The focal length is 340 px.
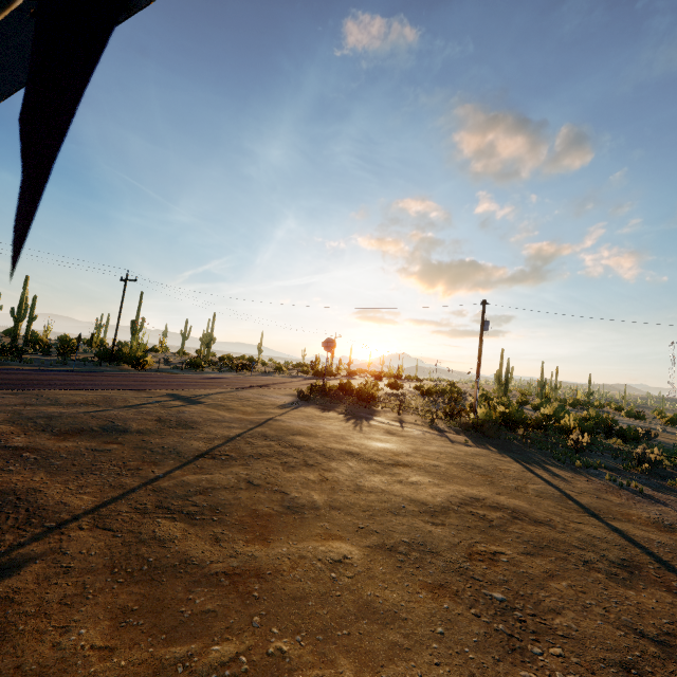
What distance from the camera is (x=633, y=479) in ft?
45.0

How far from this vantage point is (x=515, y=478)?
11484 mm

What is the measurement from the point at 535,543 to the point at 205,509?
262 inches

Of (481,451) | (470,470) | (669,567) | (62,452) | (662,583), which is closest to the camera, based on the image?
(662,583)

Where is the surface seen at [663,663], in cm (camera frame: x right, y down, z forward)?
(398, 398, 414)

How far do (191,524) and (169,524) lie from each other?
0.36 m

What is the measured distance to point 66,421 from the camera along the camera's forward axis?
10.6 meters

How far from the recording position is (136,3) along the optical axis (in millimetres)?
933

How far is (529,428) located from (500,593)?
21.6 m

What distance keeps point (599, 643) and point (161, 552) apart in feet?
19.8

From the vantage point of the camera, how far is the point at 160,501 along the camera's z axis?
657cm

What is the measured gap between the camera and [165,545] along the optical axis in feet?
17.1

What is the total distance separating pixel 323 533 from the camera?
20.5ft

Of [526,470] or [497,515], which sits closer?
[497,515]

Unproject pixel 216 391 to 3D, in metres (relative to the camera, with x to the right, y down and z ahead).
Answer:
(-7.83, 3.42, 21.69)

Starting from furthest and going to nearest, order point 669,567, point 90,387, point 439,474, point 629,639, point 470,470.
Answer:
point 90,387 → point 470,470 → point 439,474 → point 669,567 → point 629,639

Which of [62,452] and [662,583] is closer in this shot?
[662,583]

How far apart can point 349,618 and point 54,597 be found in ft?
11.5

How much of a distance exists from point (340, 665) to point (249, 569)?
1.88 m

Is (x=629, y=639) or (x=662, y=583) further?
(x=662, y=583)

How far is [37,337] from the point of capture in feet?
129

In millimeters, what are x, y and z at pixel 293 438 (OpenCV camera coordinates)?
(-1656, 3682, 12469)

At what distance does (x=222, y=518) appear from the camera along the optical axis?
6.29m
